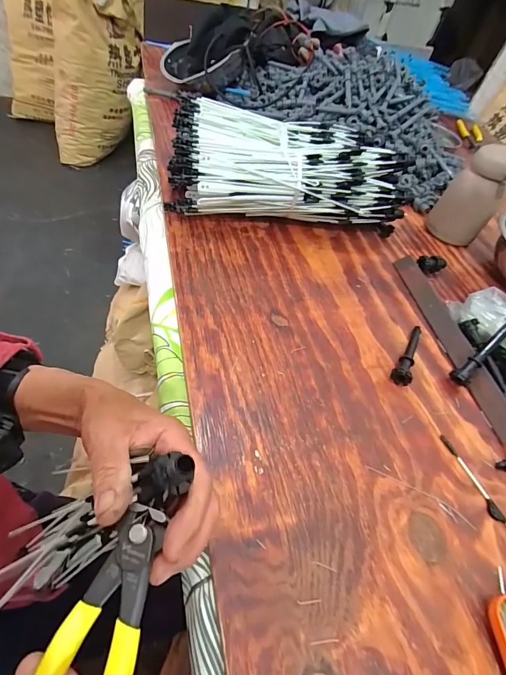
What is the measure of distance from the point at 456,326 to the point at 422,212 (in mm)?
290

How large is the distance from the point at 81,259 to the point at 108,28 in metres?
1.18

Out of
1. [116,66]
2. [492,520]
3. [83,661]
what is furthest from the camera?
[116,66]

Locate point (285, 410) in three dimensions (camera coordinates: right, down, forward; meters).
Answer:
(0.031, 0.070, 0.371)

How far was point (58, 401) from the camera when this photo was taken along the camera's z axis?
0.994 ft

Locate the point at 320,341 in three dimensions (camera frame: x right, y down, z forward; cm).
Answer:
(7.8, 0.2, 43.3)

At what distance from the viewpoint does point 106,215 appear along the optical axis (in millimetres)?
1653

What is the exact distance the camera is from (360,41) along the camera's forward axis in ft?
3.10

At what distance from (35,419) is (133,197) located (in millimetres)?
578

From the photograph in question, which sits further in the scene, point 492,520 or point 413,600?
point 492,520

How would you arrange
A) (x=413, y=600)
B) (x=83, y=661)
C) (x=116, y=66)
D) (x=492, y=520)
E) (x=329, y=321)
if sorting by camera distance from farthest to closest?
(x=116, y=66), (x=329, y=321), (x=492, y=520), (x=413, y=600), (x=83, y=661)

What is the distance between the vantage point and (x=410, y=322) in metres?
0.48

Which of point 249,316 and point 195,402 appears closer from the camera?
point 195,402

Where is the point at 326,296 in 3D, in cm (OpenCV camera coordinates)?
(9.5, -5.6, 48.0)

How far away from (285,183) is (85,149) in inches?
77.09

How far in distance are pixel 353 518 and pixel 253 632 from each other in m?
0.11

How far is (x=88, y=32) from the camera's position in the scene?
1.55 m

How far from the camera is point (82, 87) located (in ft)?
5.65

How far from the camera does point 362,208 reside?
517 mm

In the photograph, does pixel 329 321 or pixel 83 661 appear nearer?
pixel 83 661

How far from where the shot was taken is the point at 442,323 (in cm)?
48.4

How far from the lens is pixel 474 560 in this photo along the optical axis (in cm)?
32.9

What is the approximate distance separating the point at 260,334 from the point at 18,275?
1322 mm
